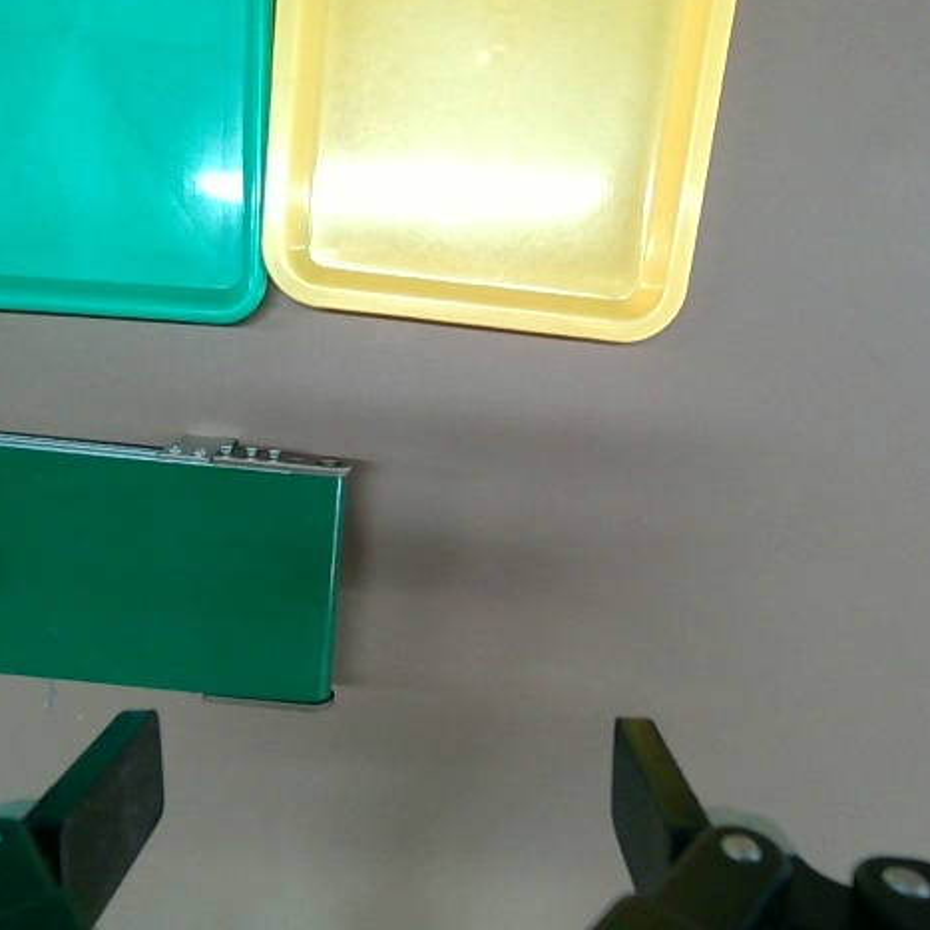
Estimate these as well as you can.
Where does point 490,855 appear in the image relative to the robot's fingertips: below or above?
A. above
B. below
B
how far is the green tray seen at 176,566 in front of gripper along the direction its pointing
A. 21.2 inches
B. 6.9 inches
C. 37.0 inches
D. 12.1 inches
D
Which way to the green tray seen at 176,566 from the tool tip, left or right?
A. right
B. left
B
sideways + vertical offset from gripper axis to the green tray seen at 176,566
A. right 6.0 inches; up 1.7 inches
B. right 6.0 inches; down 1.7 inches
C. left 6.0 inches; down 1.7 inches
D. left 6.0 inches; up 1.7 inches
C
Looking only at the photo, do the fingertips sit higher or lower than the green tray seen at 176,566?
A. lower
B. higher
A
